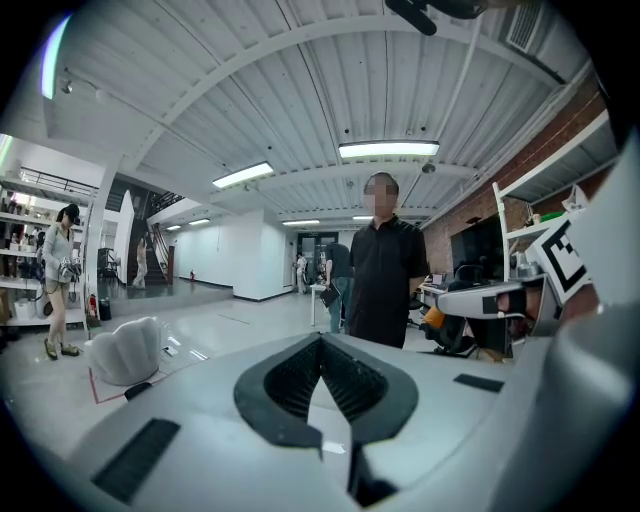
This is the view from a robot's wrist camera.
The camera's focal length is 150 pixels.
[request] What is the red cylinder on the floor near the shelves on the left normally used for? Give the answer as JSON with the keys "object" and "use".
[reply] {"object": "fire extinguisher", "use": "putting out small fires"}
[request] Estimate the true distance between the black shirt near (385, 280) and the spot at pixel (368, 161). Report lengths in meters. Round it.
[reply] 2.3
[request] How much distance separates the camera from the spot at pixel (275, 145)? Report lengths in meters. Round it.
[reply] 1.9
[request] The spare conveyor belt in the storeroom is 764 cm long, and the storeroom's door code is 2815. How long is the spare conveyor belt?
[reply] The spare conveyor belt is 764 cm long.
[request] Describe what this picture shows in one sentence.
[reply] A wide-angle view over a gripper shows a bright, white-ceilinged indoor space with a person in black standing in front, other people further back, a pale scalloped seat on the left, and shelves on both sides.
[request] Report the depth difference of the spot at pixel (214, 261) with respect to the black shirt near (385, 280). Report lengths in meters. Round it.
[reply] 3.7
